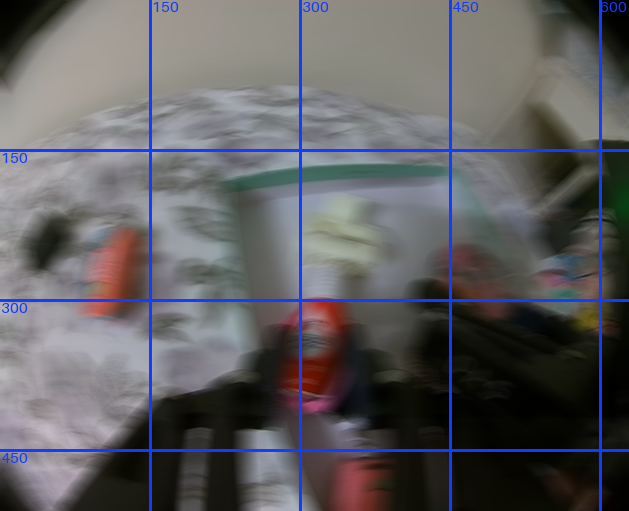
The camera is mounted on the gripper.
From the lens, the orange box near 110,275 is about 128 mm away.
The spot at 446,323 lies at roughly 79 mm from the camera.
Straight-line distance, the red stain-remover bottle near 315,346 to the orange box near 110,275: 150 mm.
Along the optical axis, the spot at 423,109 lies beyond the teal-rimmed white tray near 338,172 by 140 mm.
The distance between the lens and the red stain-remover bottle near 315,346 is 120 mm.
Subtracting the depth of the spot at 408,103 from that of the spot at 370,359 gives -231 mm.
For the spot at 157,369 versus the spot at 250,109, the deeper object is the spot at 250,109.
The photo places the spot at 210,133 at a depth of 218 mm.
